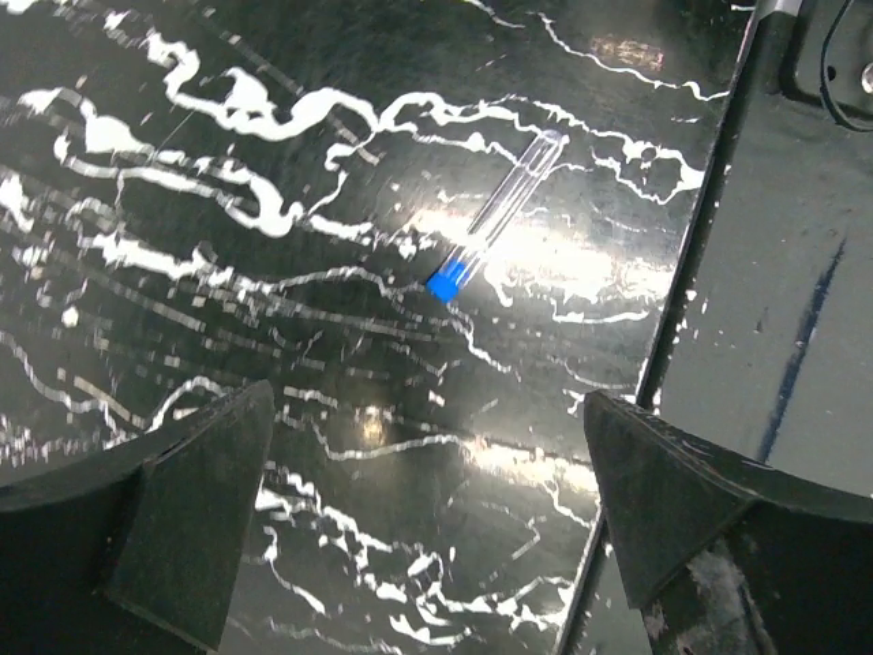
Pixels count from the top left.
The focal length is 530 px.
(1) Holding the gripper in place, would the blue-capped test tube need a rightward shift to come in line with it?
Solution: Nope.
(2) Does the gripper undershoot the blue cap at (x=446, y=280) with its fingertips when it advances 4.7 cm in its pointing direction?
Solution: Yep.
